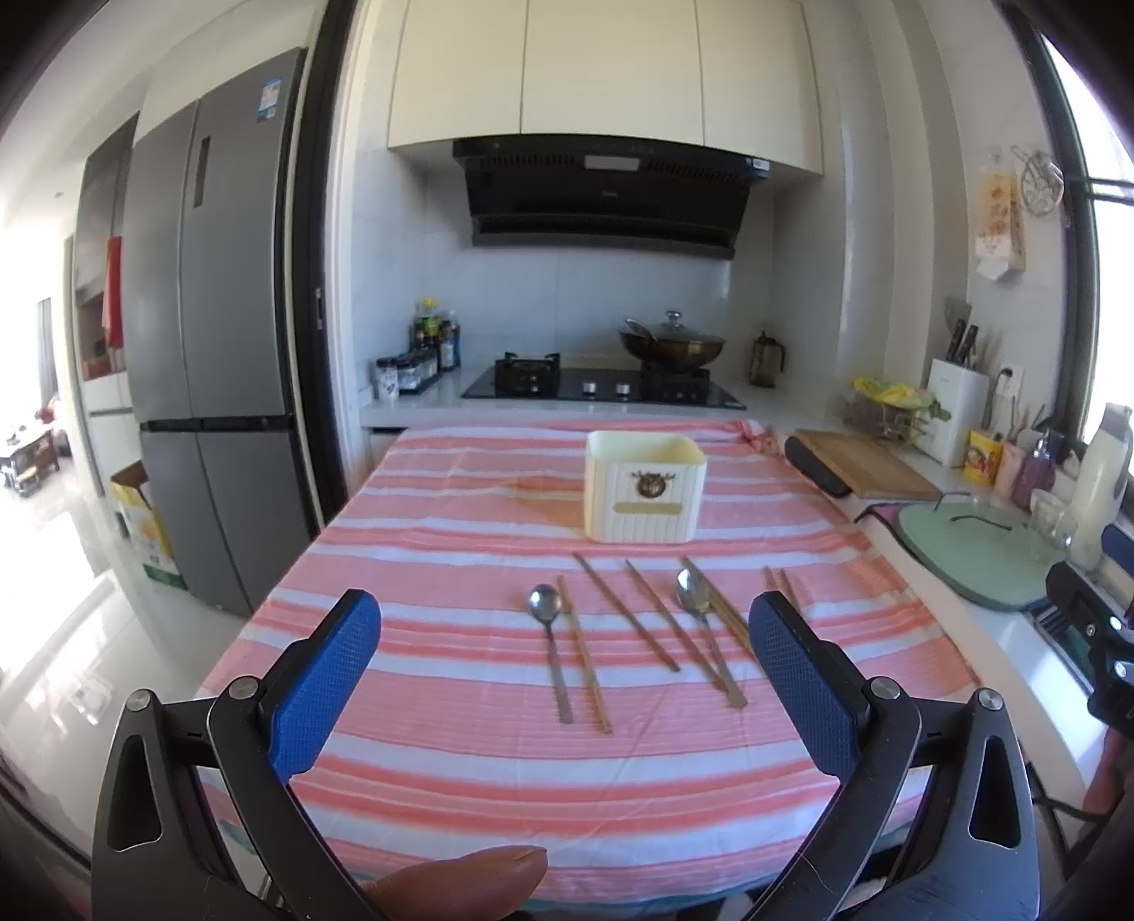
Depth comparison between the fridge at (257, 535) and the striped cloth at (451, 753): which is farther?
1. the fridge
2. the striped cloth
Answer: 1
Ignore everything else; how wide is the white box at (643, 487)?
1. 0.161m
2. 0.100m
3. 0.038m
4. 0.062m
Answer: 1
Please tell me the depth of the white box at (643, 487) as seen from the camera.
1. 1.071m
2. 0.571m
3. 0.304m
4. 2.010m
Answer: 2
